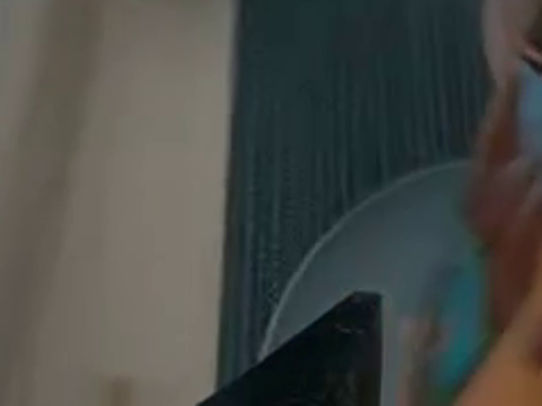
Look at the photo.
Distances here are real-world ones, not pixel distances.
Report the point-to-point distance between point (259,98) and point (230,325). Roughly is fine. Around 131 millimeters.
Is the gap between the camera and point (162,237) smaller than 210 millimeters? no
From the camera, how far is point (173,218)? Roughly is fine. Close to 396 millimeters.
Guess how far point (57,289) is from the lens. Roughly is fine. Maybe 382 millimeters.
